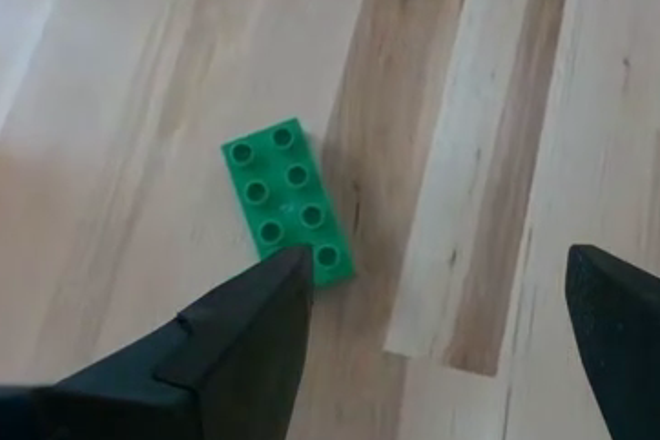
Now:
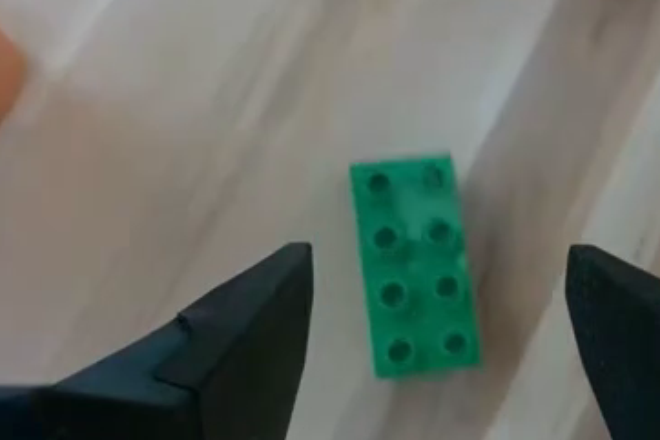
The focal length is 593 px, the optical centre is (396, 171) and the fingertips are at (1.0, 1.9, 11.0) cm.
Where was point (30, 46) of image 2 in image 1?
out of view
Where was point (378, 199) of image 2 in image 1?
[245, 165]
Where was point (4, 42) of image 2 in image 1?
out of view
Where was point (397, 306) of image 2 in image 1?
[276, 240]
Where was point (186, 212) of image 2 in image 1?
[112, 220]
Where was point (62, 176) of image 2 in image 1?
[11, 217]
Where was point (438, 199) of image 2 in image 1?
[291, 152]
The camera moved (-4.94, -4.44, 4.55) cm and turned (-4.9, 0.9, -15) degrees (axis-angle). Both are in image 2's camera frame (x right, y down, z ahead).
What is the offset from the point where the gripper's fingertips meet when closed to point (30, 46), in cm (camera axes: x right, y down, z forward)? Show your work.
Match in image 1: out of view, so can't triangulate
Depth by eye: about 19.4 cm
Right of the camera = (x - centre x) * depth / focal length = (30 - 396) * 19.4 / 593 = -12.0 cm
Down from the camera = (y - centre y) * depth / focal length = (46 - 171) * 19.4 / 593 = -4.1 cm
Offset = (right, down, depth) - fingertips = (-12.0, -4.1, 19.4) - (1.0, 1.9, 11.0) = (-13.0, -6.0, 8.4) cm
Is that point where the fingertips would close? no
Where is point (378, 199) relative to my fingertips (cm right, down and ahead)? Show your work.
Match in image 1: (245, 165)
Lens distortion: small
With the camera's turn undone = (245, 165) rotated by (4.9, -0.9, 15) degrees = (247, 74)
Parallax in x = 247 - 378 = -131 px
Pixels from centre = 247 - 396 = -149 px
Depth = (focal length * move right - pixels from centre * move ahead) / parallax = (593 * (-4.94) - (-149) * 4.55) / (-131) = (-2929.42 - (-677.95)) / (-131) = -2251.47 / (-131) = 17.2 cm
Right of the camera = (x - centre x) * depth / focal length = (378 - 396) * 17.2 / 593 = -0.5 cm
Down from the camera = (y - centre y) * depth / focal length = (199 - 171) * 17.2 / 593 = 0.8 cm
Offset = (right, down, depth) - fingertips = (-0.5, 0.8, 17.2) - (1.0, 1.9, 11.0) = (-1.5, -1.1, 6.2) cm
Is that point where the fingertips would close? no
